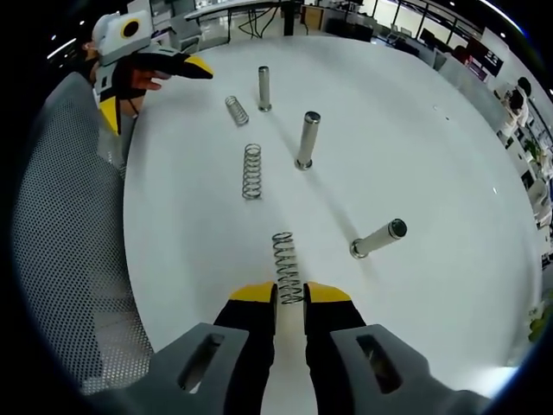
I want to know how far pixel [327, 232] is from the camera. 144 mm
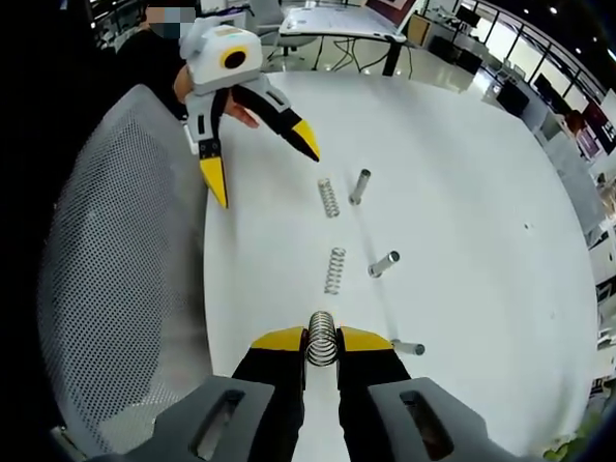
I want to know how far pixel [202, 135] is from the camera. 180 mm
